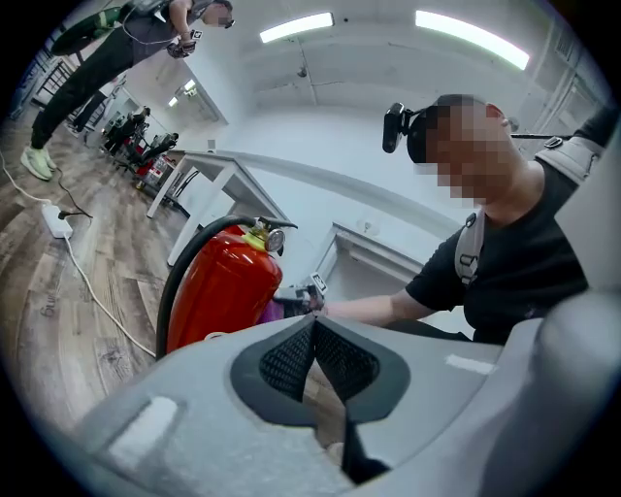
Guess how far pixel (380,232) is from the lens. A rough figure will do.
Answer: about 1.37 meters
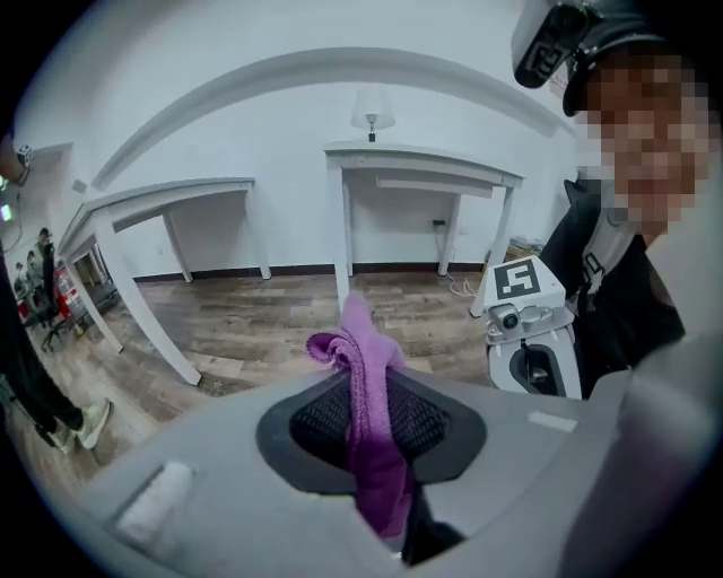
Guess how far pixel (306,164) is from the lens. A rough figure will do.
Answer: about 0.90 meters
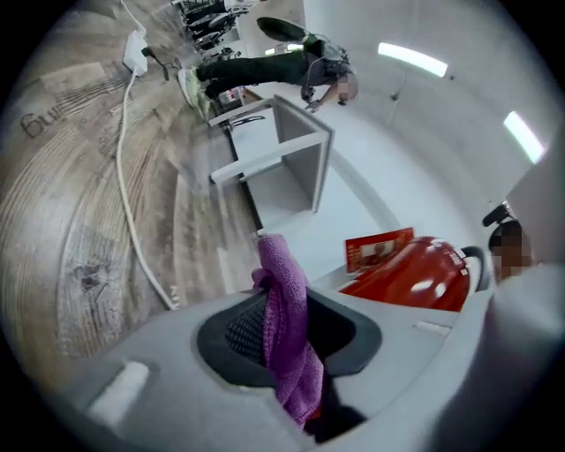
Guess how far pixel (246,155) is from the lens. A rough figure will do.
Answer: about 2.13 meters
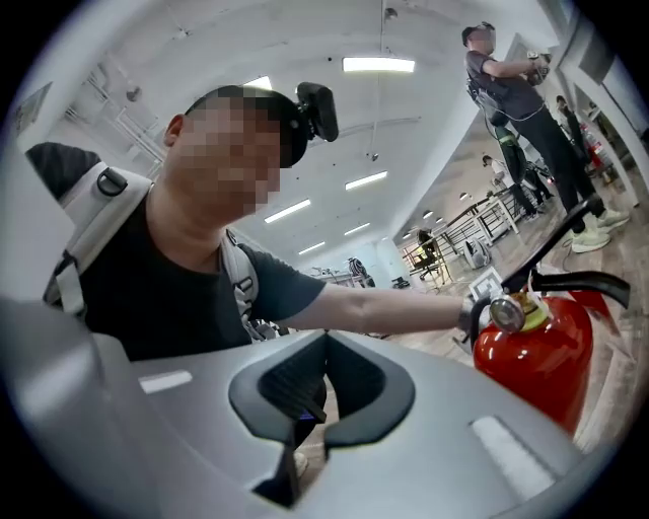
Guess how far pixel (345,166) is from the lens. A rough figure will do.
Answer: about 3.91 meters
